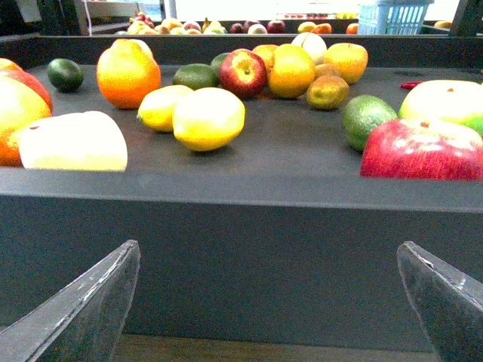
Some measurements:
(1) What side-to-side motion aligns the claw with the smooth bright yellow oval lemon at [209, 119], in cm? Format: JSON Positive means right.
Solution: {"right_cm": -4.2}
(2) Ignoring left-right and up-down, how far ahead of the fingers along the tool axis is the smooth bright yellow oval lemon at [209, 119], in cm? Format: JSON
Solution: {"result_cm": 22.7}
